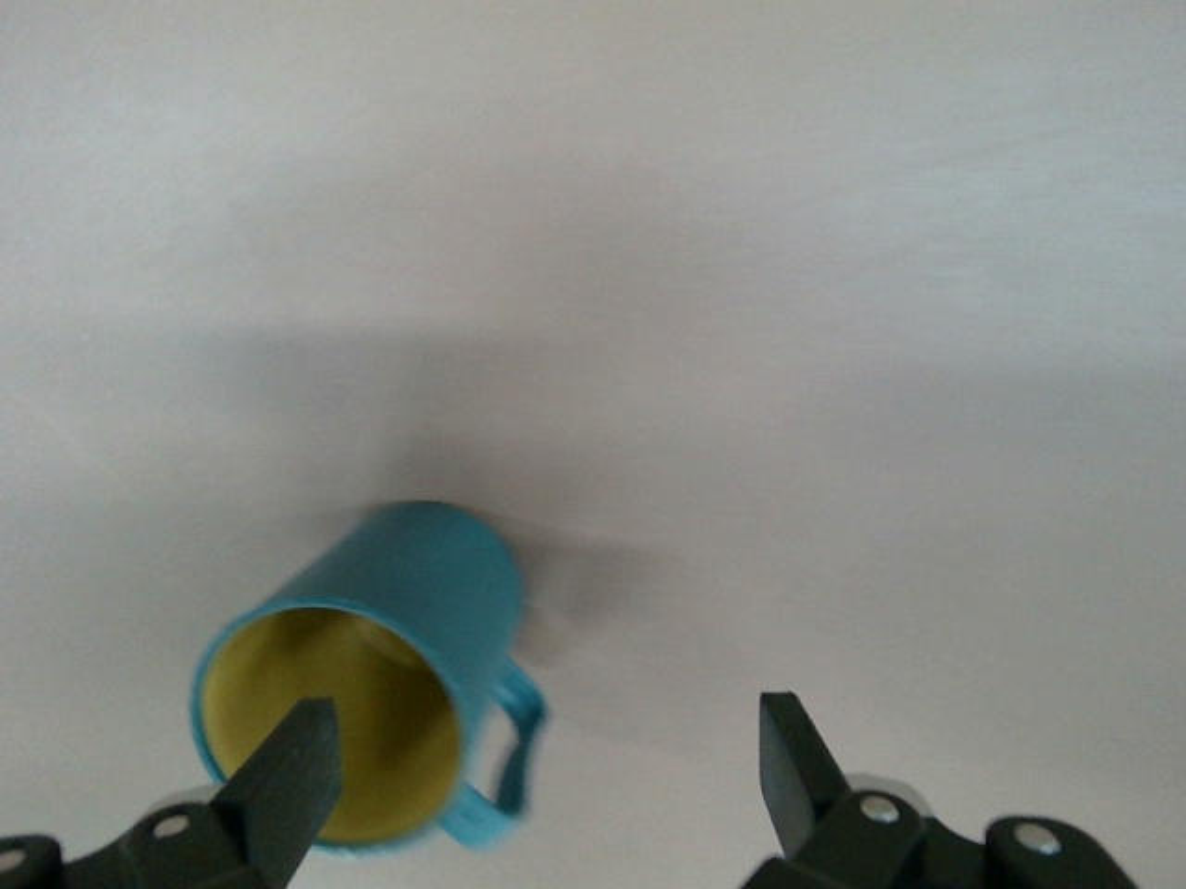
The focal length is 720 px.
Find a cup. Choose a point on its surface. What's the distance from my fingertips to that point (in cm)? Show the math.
Where the fingertips would meet: pixel (550, 708), depth ≈ 16.4 cm
Cup: pixel (397, 625), depth ≈ 19.2 cm
Forward = object depth - fingertip depth = 19.2 - 16.4 = 2.8 cm
Right of the fingertips ≈ -4.3 cm
Down from the fingertips ≈ -1.2 cm
Straight-line distance = sqrt(forward^2 + right^2 + down^2) = sqrt(2.8^2 + (-4.3)^2 + (-1.2)^2) = 5.3 cm
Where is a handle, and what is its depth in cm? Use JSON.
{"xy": [479, 823], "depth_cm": 23.8}
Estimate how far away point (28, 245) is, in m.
0.27
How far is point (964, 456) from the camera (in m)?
0.27
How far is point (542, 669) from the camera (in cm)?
29.8
